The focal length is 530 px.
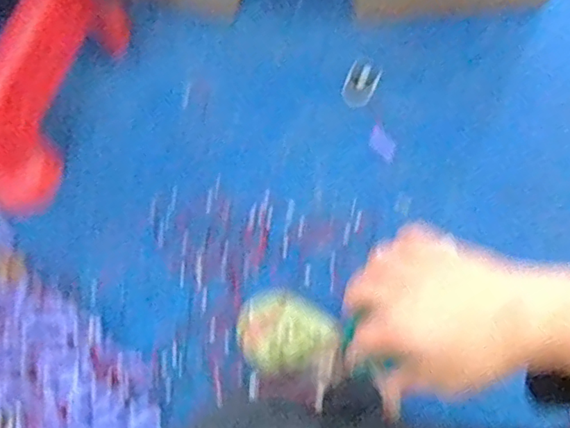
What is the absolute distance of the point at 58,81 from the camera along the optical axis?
829 mm

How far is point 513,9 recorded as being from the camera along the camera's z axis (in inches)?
36.27

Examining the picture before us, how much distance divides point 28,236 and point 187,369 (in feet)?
1.083

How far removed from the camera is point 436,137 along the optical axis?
0.904 m

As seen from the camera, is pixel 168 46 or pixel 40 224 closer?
pixel 40 224

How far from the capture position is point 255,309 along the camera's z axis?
2.442 ft

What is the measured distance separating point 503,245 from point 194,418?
547 mm

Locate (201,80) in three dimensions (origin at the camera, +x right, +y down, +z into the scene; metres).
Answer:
(-0.146, -0.234, 0.934)

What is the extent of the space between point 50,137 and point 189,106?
0.229 meters

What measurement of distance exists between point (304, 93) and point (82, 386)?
1.862 ft

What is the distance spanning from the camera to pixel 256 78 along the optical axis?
0.957 meters

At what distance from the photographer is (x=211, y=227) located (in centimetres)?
82.9

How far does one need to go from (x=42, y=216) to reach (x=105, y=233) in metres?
0.115

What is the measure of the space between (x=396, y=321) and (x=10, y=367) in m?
0.597

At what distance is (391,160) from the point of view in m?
0.863

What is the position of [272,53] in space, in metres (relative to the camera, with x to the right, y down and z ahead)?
(-0.023, -0.294, 0.978)

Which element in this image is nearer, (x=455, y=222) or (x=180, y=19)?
(x=455, y=222)

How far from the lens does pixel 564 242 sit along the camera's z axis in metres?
0.864

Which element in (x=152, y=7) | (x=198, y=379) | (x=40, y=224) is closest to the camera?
(x=198, y=379)

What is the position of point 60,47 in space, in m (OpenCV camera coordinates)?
(-0.348, -0.257, 0.822)

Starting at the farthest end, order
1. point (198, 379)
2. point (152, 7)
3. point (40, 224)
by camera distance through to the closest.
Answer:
point (152, 7) > point (40, 224) > point (198, 379)

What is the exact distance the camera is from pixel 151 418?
0.727 meters
